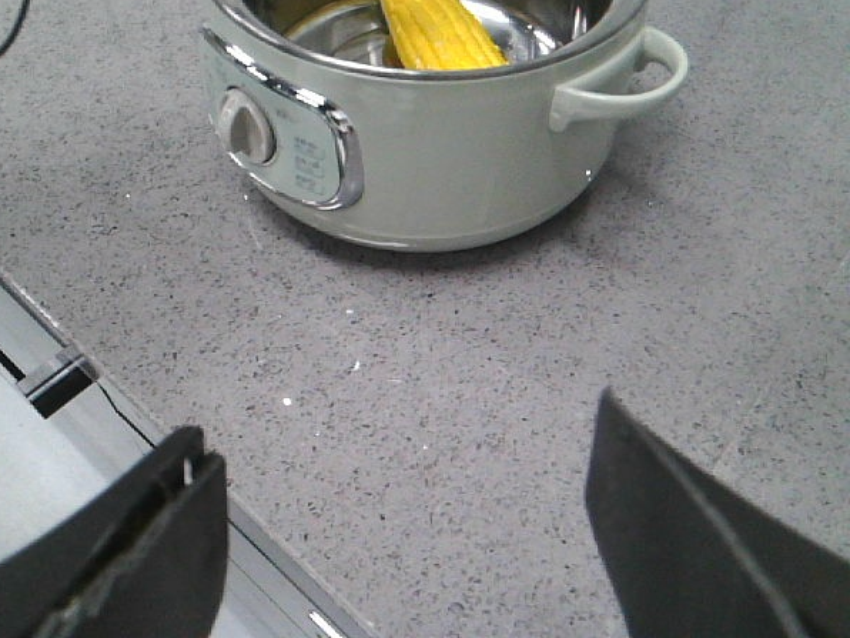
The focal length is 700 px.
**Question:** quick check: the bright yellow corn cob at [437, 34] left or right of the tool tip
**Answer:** Right.

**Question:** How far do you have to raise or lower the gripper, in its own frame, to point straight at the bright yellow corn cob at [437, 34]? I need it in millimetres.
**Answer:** Up 60mm.

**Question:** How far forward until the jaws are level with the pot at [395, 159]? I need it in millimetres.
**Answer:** 234mm.

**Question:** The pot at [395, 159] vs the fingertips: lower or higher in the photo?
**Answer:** Higher.

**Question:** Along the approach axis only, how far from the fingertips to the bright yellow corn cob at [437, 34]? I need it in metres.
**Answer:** 0.322m.

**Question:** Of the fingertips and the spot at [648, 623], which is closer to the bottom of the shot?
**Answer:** The spot at [648, 623].

